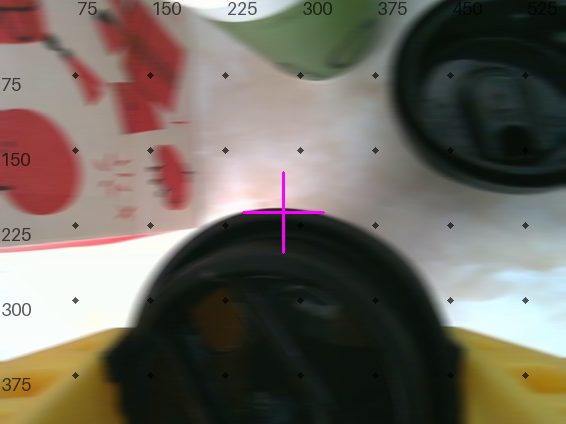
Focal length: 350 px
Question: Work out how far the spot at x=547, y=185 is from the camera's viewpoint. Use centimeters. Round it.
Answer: 12 cm.

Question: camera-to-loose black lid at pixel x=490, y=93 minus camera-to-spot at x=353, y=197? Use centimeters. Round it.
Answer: -4 cm.

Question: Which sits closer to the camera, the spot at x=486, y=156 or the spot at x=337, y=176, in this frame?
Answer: The spot at x=486, y=156.

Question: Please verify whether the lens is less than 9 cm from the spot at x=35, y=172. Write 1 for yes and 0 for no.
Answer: 0

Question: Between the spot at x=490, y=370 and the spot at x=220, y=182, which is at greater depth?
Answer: The spot at x=220, y=182.

